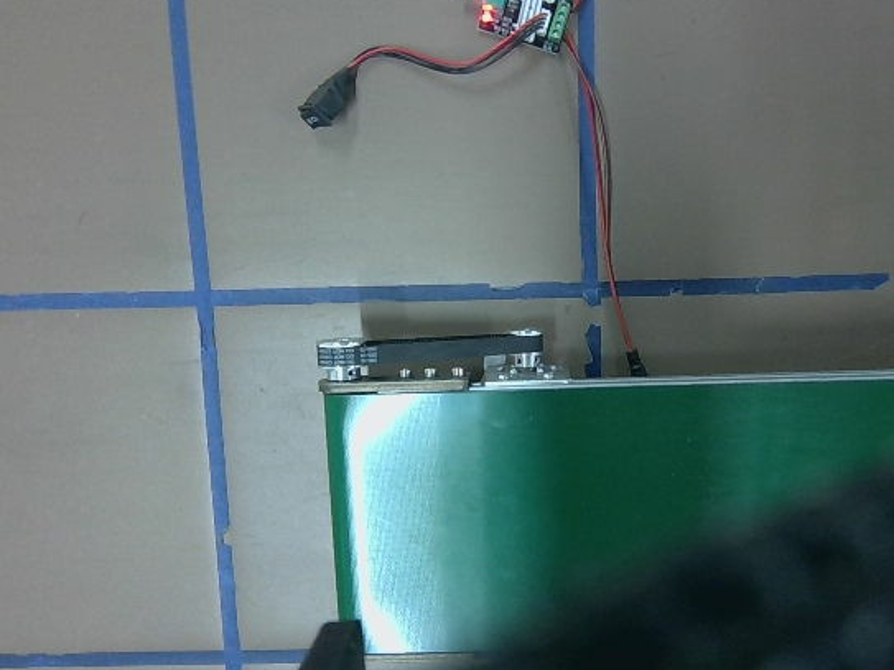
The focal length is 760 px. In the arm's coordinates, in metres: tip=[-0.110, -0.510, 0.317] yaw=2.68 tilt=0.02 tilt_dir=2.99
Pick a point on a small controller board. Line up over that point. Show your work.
Small controller board: pixel (529, 5)
Spot straight below the gripper: (548, 416)
Gap right in the image: about -0.006 m
Gap up in the image: about 0.232 m
Image right, in the arm's axes = (cos(yaw), sin(yaw)) = (cos(2.68), sin(2.68)) = (-0.895, 0.445)
Image up, in the arm's axes = (-sin(yaw), cos(yaw)) = (-0.445, -0.895)
Move = gap right * image right + gap up * image up = -0.006 * (-0.895, 0.445) + 0.232 * (-0.445, -0.895) = (-0.098, -0.210) m
New position = tip + move = (-0.110, -0.510) + (-0.098, -0.210) = (-0.208, -0.720) m
Distance to move = sqrt((-0.098)^2 + (-0.210)^2) = 0.232 m
Lined up before the move (within 0.02 m)? 0.232 >= 0.02, so no
